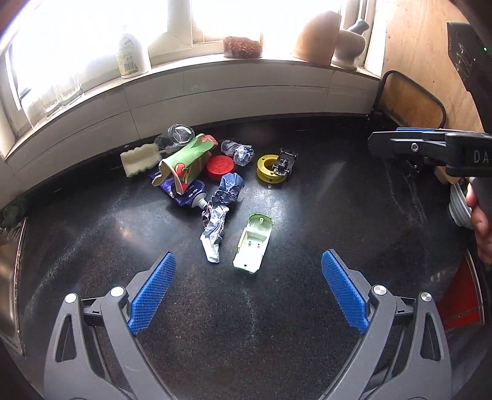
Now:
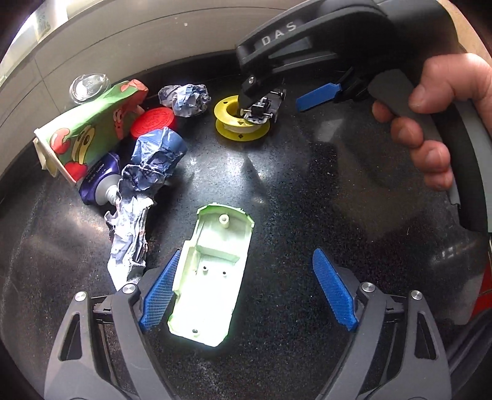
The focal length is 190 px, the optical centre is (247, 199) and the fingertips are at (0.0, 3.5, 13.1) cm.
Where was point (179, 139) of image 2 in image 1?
[242, 180]
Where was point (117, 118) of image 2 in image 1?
[200, 158]
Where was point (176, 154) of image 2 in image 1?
[240, 187]
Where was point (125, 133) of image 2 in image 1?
[202, 168]
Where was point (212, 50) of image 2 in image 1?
[251, 115]
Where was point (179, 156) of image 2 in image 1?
[241, 188]
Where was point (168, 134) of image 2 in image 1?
[237, 176]
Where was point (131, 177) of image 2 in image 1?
[219, 196]
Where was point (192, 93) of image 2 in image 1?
[247, 153]
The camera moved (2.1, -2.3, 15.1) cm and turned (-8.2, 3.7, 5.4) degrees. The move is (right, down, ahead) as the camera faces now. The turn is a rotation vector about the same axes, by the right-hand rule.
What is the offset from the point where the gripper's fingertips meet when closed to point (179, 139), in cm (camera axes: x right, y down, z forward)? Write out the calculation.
In image 1: (242, 180)
Lens distortion: too large to triangulate
Depth by eye: about 13.4 cm
Right of the camera: about -5.2 cm
Down from the camera: about -4.6 cm
Offset = (right, down, depth) - fingertips = (-5.2, -4.6, 13.4) - (0.0, 3.5, 13.1) = (-5.2, -8.1, 0.3) cm
Between the fingers? no
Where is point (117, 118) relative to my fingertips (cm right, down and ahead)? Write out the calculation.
In image 1: (200, 158)
Lens distortion: too large to triangulate
Depth by eye: about 14.4 cm
Right of the camera: about -12.9 cm
Down from the camera: about -8.2 cm
Offset = (right, down, depth) - fingertips = (-12.9, -8.2, 14.4) - (0.0, 3.5, 13.1) = (-12.9, -11.7, 1.3) cm
Between the fingers? no
